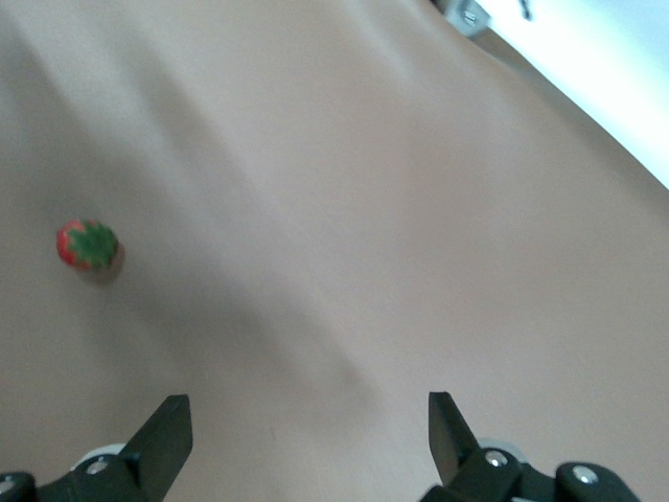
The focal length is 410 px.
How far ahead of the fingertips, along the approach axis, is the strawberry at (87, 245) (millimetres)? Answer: ~86 millimetres.
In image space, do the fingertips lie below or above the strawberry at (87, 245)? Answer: Below.
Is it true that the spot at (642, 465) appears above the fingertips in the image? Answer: No.
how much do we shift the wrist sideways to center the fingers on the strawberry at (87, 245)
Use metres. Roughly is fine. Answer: Left: 0.14 metres.
